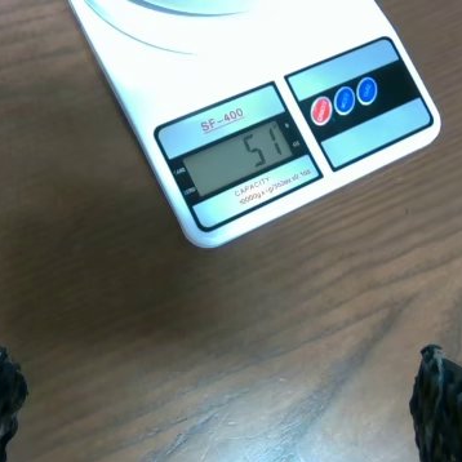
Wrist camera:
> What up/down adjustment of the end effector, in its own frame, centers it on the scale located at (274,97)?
It's 4.1 cm up.
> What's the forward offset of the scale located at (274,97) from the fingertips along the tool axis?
About 14.7 cm along the axis.
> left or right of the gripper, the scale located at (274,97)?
I'm going with right.
